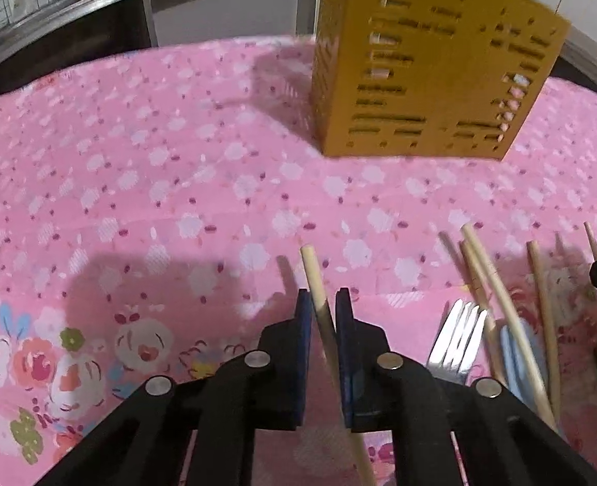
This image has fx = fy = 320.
[request] From this vantage point, how far off is the point at 153,452? (Unit: inches)
[reply] around 1.9 inches
[request] What distance is the point at 506,59 from the camera at? (Unit: inches)
[reply] around 5.4 inches
[request] From where this photo was taken, how far away is the point at 352,61? (Unit: inches)
[reply] around 5.7 inches
[request] Give me the depth of the point at 97,362. (Unit: inches)
[reply] around 4.9 inches
[request] At what distance from the camera does the point at 112,54 appear? (Unit: inches)
[reply] around 27.5 inches
[request] Which has the larger distance to the camera, the point at 554,212 or the point at 288,457?
[reply] the point at 554,212
[request] Between the point at 153,452 and the point at 554,212, how far is it? (Unit: inches)
[reply] around 10.6 inches
